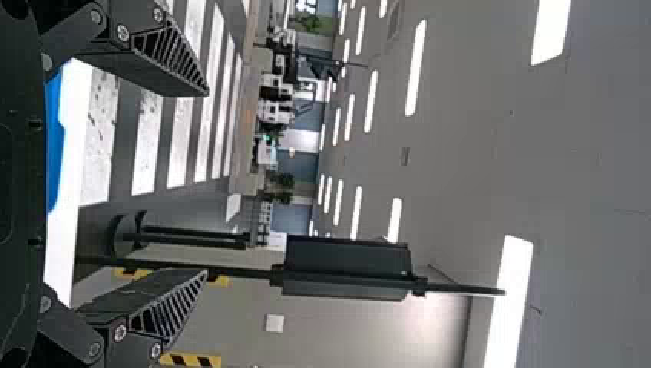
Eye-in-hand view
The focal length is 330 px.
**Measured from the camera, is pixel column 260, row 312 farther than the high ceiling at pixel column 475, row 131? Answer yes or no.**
No

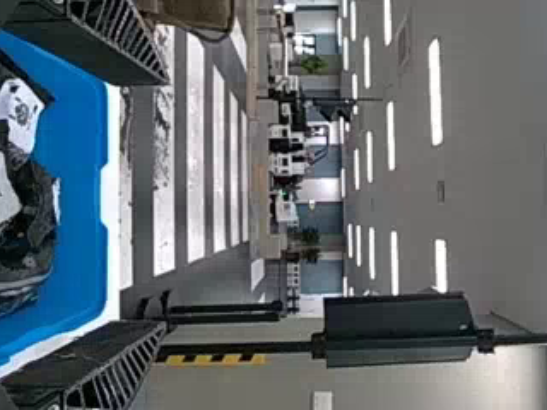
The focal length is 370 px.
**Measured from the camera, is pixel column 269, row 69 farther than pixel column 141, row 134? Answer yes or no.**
Yes

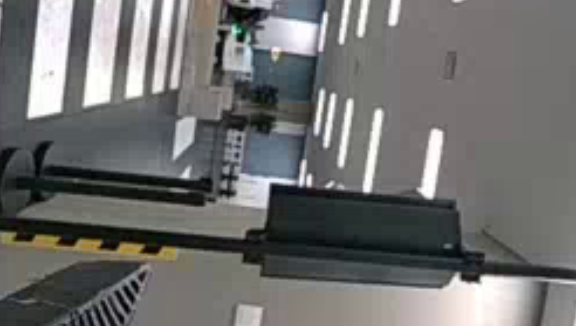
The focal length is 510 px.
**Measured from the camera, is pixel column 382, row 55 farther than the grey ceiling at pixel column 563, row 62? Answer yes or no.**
Yes

